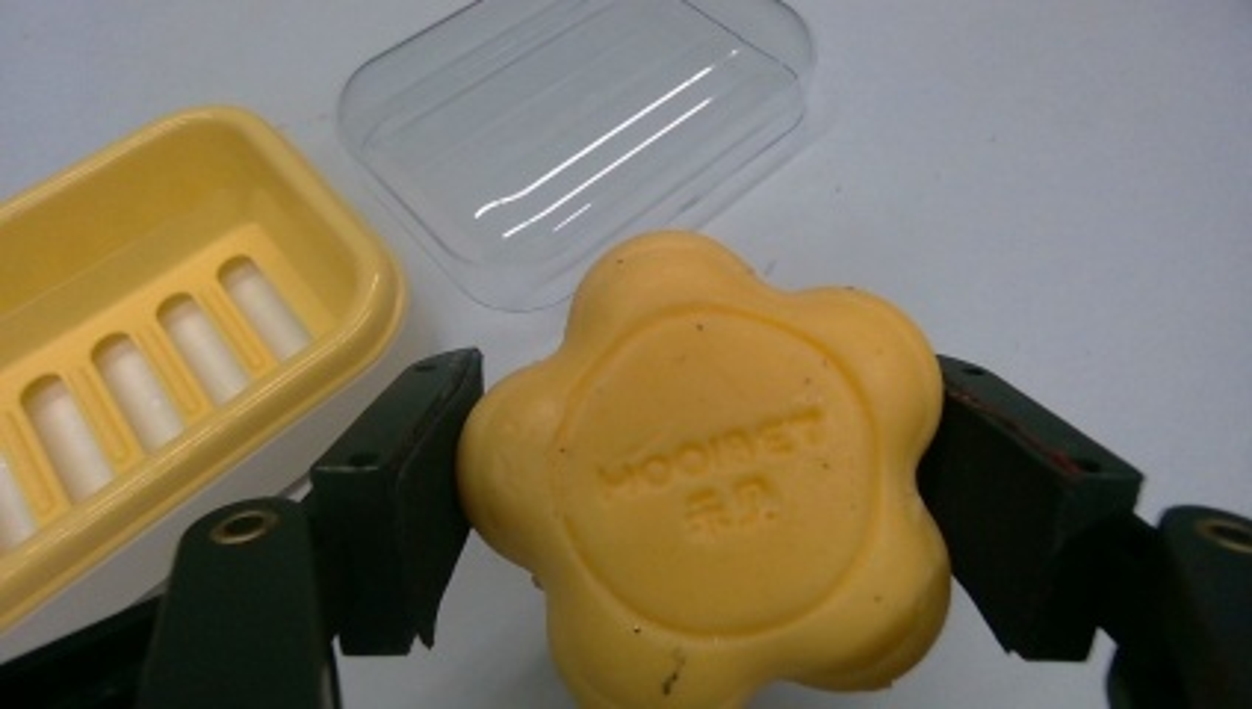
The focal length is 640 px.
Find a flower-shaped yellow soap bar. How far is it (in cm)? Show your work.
Pixel: (689, 459)
Endpoints: (461, 478), (916, 463)
Size in pixels = sqrt((916 - 461)^2 + (478 - 463)^2) = 455 px
Real size: about 5.4 cm
Depth = focal length * real size / size in pixels = 640 * 5.4 / 455 = 7.6 cm
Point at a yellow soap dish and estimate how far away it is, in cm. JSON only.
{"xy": [202, 288], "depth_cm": 16.9}
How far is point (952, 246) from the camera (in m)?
0.18
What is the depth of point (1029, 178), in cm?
18.9
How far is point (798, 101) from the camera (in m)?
0.21
